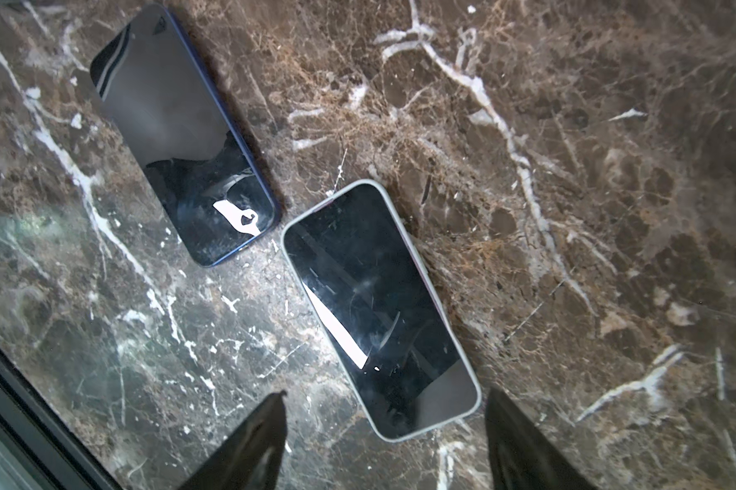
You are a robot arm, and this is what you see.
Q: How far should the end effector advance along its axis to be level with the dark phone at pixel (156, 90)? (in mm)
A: ~143 mm
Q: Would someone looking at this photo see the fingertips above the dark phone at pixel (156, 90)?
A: No
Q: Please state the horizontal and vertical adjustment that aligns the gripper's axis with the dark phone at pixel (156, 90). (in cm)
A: Left 14.5 cm; up 9.1 cm
